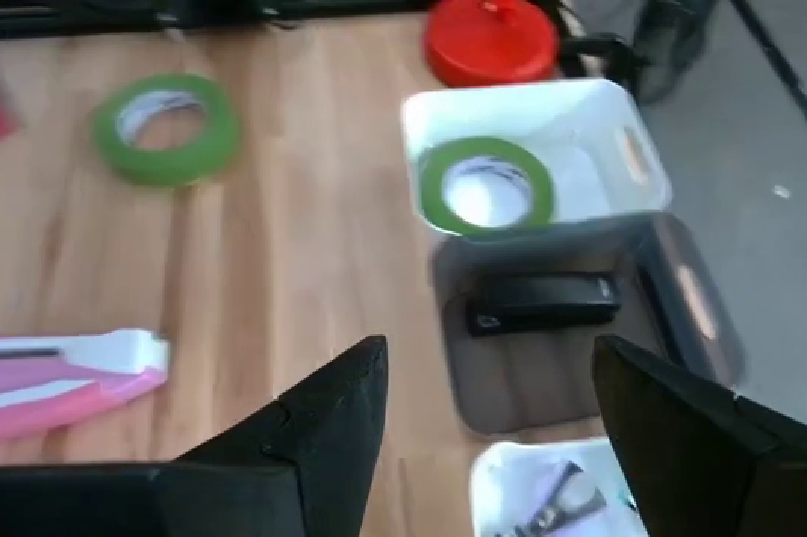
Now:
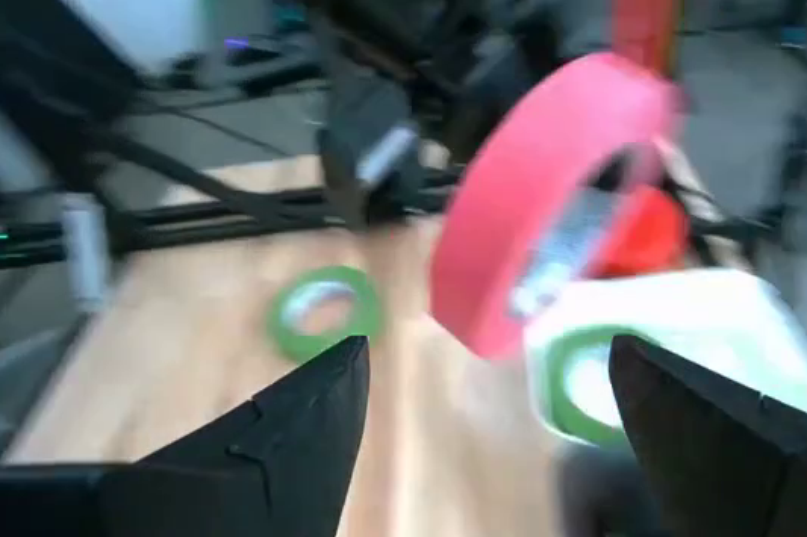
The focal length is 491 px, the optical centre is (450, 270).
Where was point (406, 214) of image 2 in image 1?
[263, 17]
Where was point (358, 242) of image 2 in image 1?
[203, 48]
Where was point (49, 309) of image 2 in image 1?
out of view
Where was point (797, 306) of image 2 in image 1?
hidden
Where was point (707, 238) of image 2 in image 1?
[578, 56]
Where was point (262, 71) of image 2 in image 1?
out of view
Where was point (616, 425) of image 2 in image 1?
[487, 220]
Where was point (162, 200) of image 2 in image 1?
out of view
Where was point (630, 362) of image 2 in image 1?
on the gripper
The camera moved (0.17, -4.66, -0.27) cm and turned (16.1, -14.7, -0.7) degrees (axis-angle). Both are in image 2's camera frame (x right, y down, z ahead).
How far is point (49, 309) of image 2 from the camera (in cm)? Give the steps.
In image 1: out of view, so can't triangulate
Depth ≈ 190.3 cm
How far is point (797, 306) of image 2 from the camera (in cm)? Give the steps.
In image 1: hidden, so can't triangulate
Depth ≈ 147.3 cm
